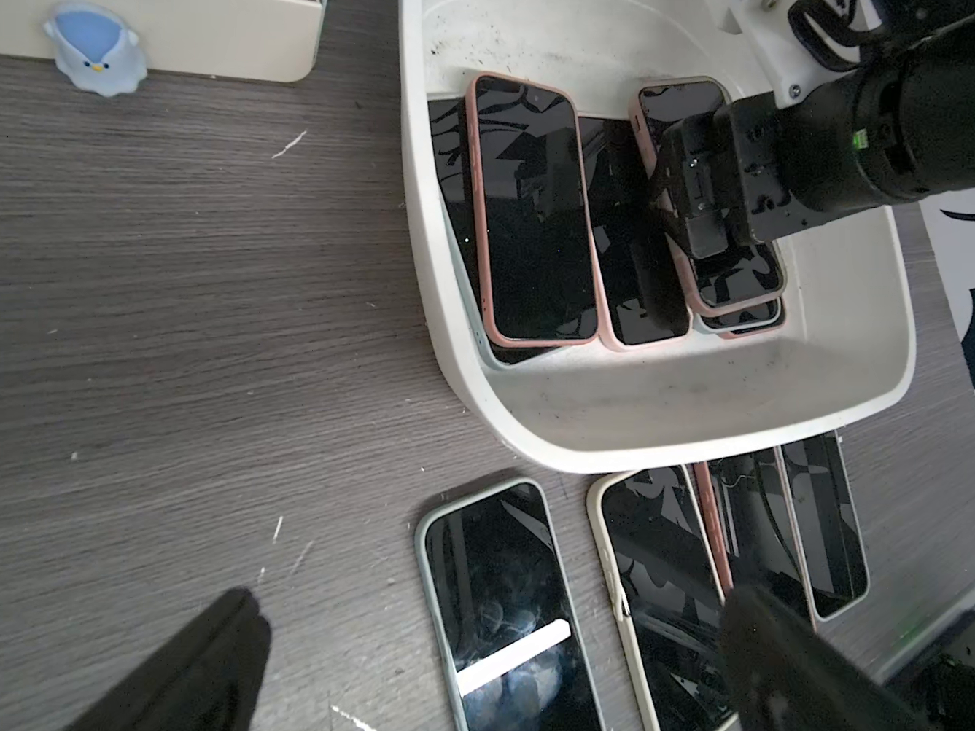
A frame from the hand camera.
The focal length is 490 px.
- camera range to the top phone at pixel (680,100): 0.336 m
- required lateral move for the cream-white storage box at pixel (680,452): right
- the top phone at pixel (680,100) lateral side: right
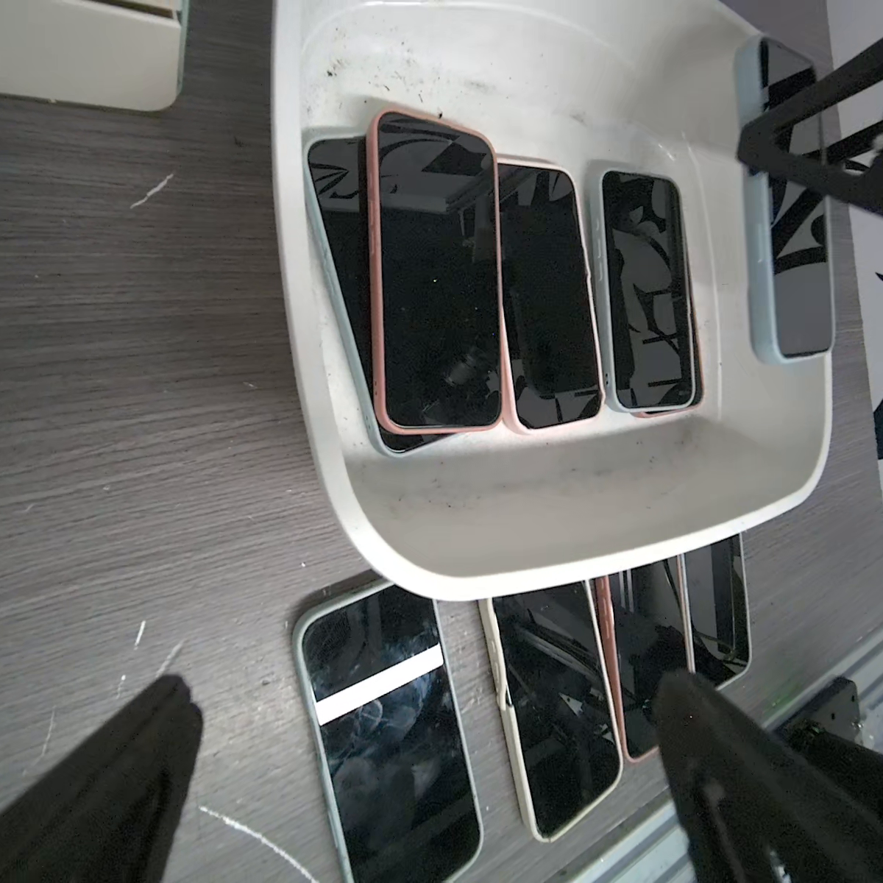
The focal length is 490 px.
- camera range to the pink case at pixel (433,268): 0.249 m
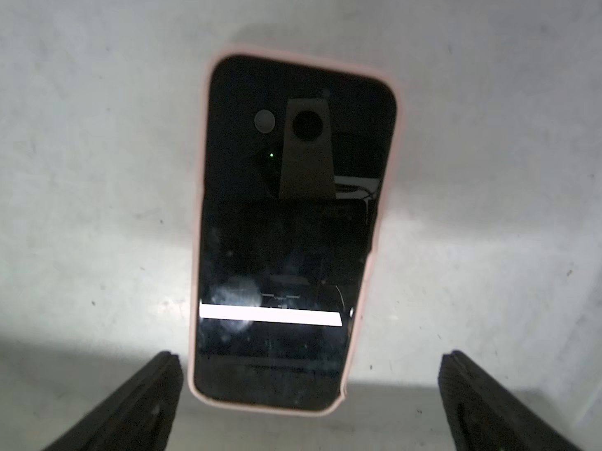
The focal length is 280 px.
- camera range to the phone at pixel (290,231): 0.117 m
